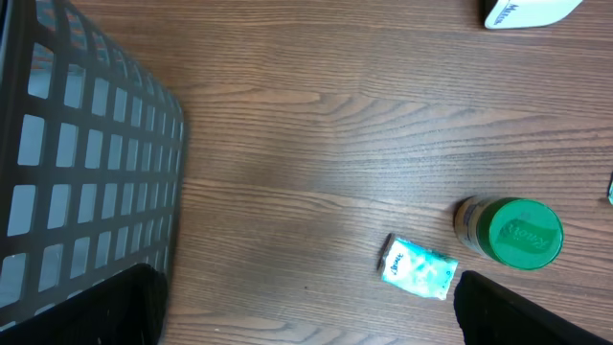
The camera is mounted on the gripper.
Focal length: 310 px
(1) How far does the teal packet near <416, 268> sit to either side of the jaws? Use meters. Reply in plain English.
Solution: Lining my fingers up with the teal packet near <416, 268> takes a sideways move of 0.120m right.
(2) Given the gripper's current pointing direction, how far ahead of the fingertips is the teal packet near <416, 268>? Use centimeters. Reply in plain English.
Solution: The approach-axis offset between the TCP and the teal packet near <416, 268> is 19.1cm.
